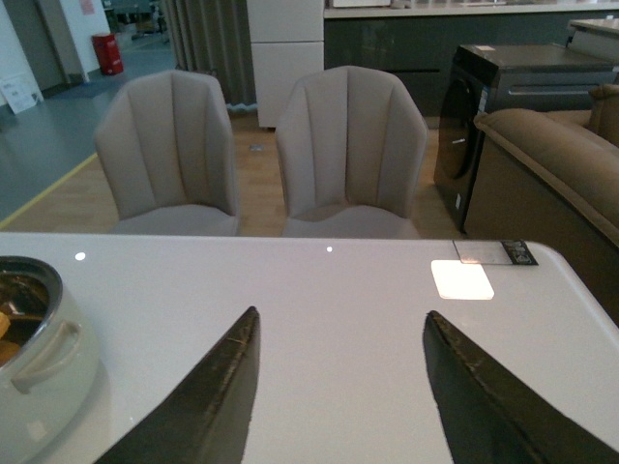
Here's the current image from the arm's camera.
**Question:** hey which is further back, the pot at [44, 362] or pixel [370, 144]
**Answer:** pixel [370, 144]

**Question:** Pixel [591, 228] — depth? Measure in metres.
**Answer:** 1.049 m

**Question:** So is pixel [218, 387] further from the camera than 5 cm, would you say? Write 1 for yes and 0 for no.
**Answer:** 1

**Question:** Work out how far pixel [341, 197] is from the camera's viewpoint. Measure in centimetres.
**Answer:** 134.1 cm

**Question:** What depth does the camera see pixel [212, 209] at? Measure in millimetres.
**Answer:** 1364 mm

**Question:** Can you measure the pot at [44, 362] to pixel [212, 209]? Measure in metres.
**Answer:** 1.027 m

